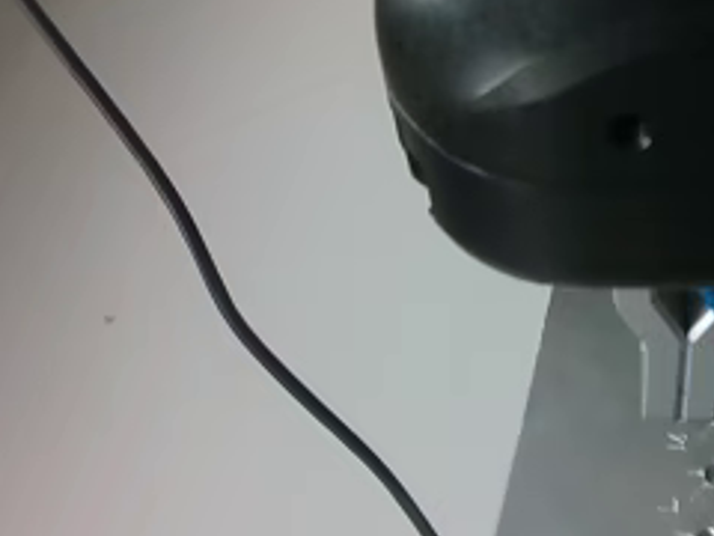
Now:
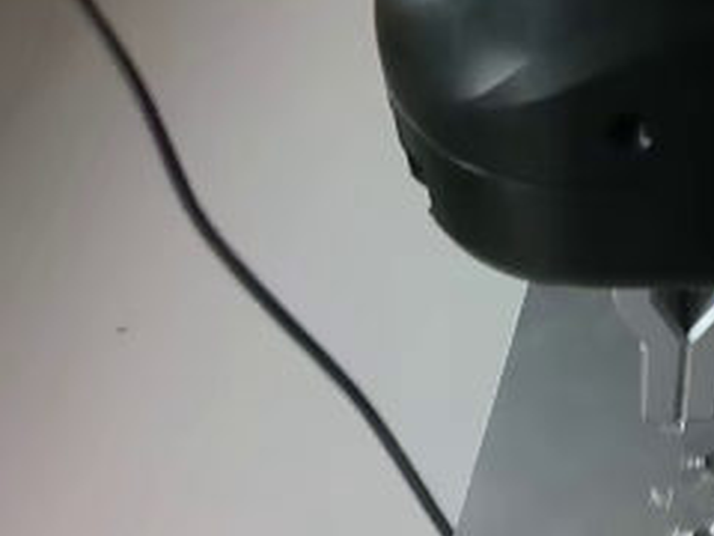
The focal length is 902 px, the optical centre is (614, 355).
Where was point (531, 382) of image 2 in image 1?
[551, 403]
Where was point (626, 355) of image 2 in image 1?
[633, 378]
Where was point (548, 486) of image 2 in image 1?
[572, 496]
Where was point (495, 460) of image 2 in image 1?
[525, 473]
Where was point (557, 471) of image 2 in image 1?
[579, 482]
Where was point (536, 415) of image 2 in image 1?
[558, 432]
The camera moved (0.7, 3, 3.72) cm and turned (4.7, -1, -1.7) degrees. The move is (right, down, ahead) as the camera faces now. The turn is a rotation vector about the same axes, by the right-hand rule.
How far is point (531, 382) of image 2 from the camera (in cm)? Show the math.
Match in image 1: (551, 403)
Lens distortion: small
Corrected for the turn = (551, 403) rotated by (-4.7, 1, 1.7) degrees = (564, 476)
Shift in y = 476 - 382 = 94 px
Pixels from centre = 476 - 355 = 121 px
Depth = (focal length × move down - pixels from centre × move ahead) / shift = (902 × 3 - 121 × 3.72) / 94 = (2706 - 450.12) / 94 = 2255.88 / 94 = 24.0 cm
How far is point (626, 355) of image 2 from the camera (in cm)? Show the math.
Match in image 1: (633, 378)
Lens distortion: small
Corrected for the turn = (633, 378) rotated by (-4.7, 1, 1.7) degrees = (647, 453)
Shift in y = 453 - 355 = 98 px
Pixels from centre = 453 - 355 = 98 px
Depth = (focal length × move down - pixels from centre × move ahead) / shift = (902 × 3 - 98 × 3.72) / 98 = (2706 - 364.56) / 98 = 2341.44 / 98 = 23.9 cm
